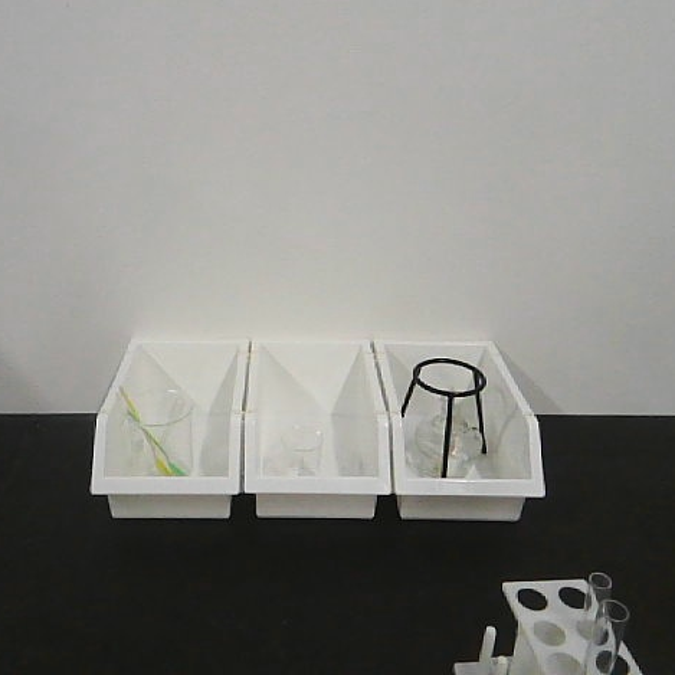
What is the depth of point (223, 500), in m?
0.758
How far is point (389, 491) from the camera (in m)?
0.736
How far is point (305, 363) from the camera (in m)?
0.920
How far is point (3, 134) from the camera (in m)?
0.823
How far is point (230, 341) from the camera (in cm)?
91.8
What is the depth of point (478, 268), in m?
0.877
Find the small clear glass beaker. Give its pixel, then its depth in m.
(300, 444), 0.885 m
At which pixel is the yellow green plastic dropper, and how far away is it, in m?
(164, 461), 0.840 m
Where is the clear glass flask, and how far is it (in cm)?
(428, 419), 94.7 cm
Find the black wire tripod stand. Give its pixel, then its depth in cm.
(448, 377), 92.0 cm
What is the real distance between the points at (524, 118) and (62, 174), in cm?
54.1
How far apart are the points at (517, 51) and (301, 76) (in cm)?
23.9
